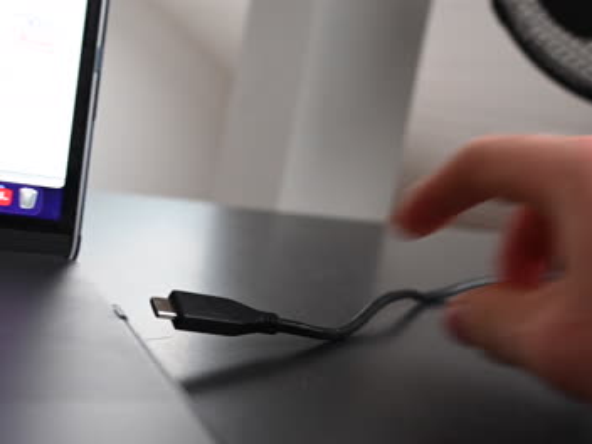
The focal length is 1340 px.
Please, the length of the cable connector head? I need it in cm. Round it. about 4 cm
What's the straight distance from the black usb-c cable at (x=271, y=322) over to the cable connector head at (x=212, y=315)? I need it in cm. Round it. about 2 cm
Does the cable connector head measure wider than 2.2 cm across? Return a boolean. false
